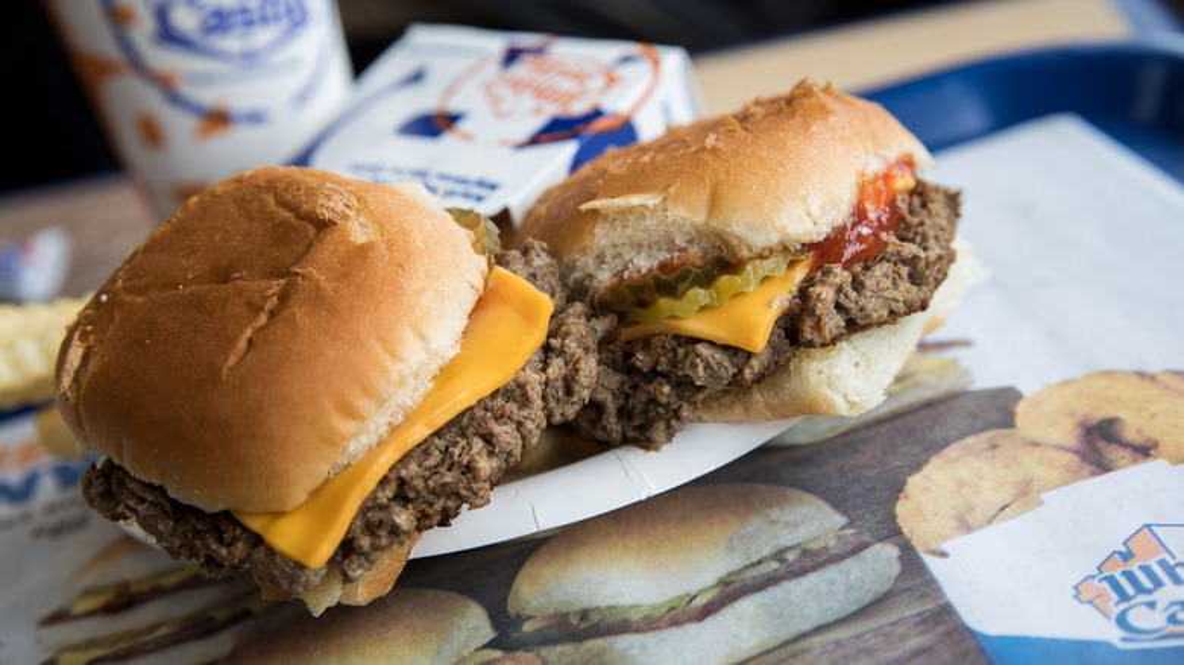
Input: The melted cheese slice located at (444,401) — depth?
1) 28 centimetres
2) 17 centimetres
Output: 2
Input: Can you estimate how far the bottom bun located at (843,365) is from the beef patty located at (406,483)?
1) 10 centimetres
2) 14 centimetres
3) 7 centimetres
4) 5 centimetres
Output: 3
